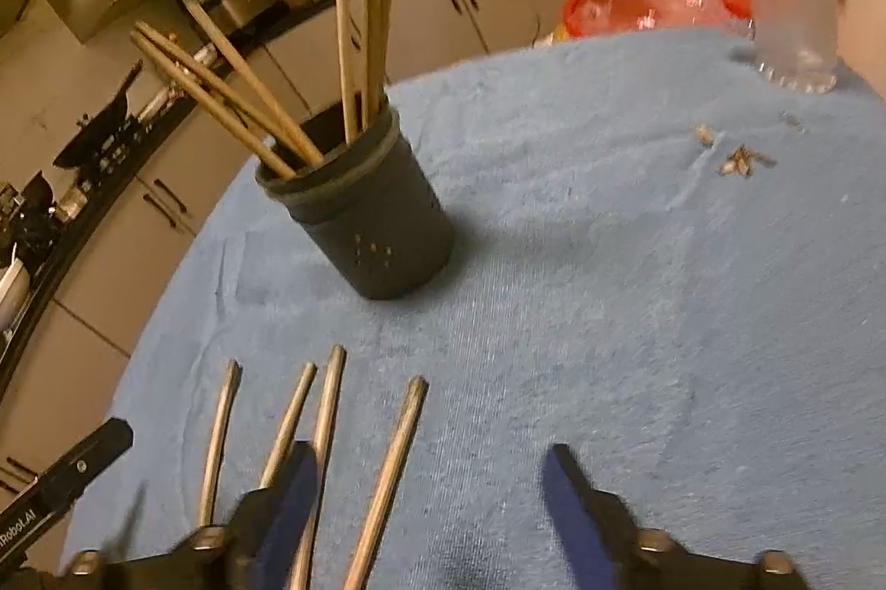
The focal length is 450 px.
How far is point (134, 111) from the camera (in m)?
1.30
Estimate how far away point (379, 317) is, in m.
0.26
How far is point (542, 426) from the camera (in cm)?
18.4
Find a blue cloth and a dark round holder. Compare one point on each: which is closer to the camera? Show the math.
Blue cloth: pixel (782, 357), depth ≈ 14.8 cm
Dark round holder: pixel (370, 210), depth ≈ 21.4 cm
Depths: 14.8 < 21.4
Closer to the camera: blue cloth
